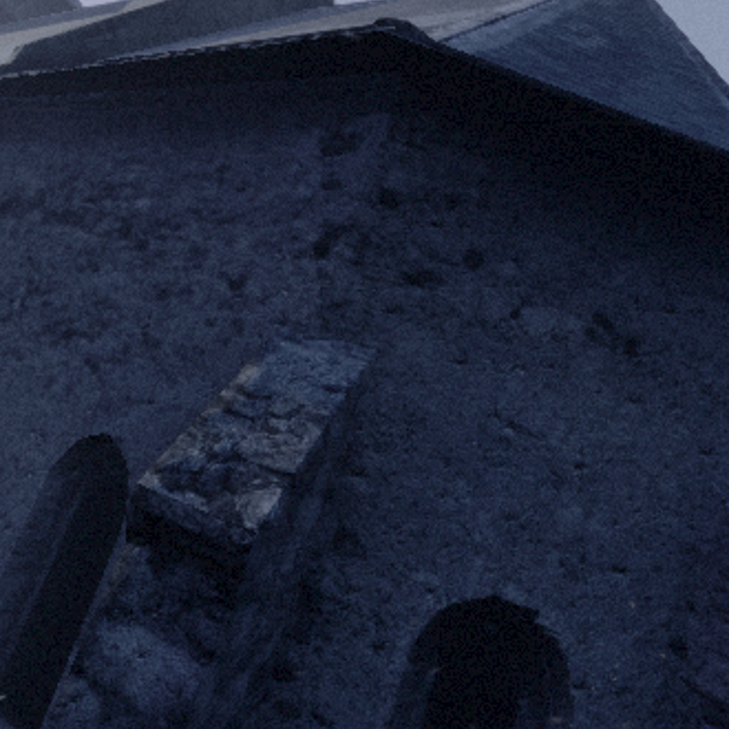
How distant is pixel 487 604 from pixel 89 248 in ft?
14.5

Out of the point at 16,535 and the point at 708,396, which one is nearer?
the point at 708,396

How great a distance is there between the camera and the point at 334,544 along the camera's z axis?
183 inches

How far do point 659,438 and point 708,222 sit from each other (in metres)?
1.69

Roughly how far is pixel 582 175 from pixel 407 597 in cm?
318

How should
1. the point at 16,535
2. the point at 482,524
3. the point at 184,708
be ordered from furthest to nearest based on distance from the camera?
the point at 16,535
the point at 482,524
the point at 184,708

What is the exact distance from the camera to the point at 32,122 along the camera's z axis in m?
7.76

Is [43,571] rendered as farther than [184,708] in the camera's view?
Yes

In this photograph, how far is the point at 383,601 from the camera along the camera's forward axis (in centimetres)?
465

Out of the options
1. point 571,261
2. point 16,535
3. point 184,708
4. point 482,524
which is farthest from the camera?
point 16,535

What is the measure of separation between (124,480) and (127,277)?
166 centimetres

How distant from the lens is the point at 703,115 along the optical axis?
5900mm

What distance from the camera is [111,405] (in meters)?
5.49

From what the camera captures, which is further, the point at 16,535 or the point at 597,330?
the point at 16,535

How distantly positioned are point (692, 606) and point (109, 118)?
6.56 m

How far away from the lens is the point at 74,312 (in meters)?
6.12

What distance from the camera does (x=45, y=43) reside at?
8550 mm

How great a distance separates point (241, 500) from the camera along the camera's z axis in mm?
3581

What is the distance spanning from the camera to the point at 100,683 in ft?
11.4

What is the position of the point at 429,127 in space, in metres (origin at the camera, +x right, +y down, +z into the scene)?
(0.49, -1.79, 5.08)

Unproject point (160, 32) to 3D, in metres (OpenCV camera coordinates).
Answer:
(-3.11, -5.05, 9.93)

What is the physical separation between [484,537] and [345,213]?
233cm

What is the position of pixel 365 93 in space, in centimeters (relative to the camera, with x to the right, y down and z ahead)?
(1, -212, 524)
